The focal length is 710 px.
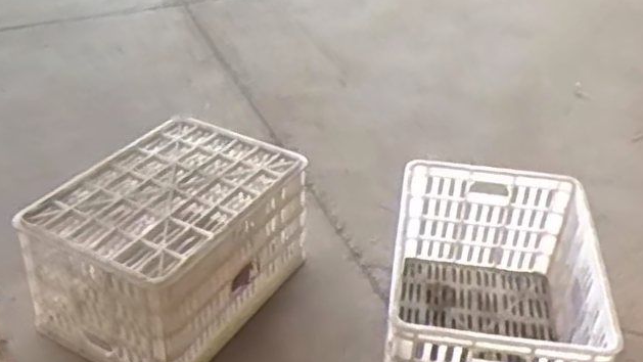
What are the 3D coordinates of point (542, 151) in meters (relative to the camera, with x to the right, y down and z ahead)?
(0.651, -0.086, 2.098)

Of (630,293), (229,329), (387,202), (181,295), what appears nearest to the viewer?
(181,295)

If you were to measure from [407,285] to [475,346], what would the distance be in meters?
0.449

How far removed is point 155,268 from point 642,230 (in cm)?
111.6

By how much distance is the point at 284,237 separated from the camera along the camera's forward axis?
1561mm

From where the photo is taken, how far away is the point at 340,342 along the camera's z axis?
4.747ft

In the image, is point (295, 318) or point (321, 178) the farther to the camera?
point (321, 178)

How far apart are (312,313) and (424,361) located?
0.449 meters

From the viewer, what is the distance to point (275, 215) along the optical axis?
1493mm

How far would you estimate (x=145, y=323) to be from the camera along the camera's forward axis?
1.250m

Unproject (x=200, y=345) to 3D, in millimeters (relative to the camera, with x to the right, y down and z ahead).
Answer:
(-222, 302, 1297)

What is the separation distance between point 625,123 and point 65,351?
164.7 centimetres

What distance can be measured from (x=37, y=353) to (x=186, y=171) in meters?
0.469

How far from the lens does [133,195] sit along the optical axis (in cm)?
143.5

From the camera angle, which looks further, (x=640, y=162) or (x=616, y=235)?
(x=640, y=162)

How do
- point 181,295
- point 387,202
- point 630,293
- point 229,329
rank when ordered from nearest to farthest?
point 181,295, point 229,329, point 630,293, point 387,202

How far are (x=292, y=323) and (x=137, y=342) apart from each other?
375 mm

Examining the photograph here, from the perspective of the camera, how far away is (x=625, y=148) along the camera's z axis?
200.5cm

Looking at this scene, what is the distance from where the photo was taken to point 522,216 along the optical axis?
148.5 centimetres

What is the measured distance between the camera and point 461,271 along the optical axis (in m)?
1.574

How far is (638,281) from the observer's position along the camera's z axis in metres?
1.570

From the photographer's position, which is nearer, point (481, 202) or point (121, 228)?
point (121, 228)

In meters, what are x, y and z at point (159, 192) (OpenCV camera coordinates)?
(-0.328, 0.024, 1.440)
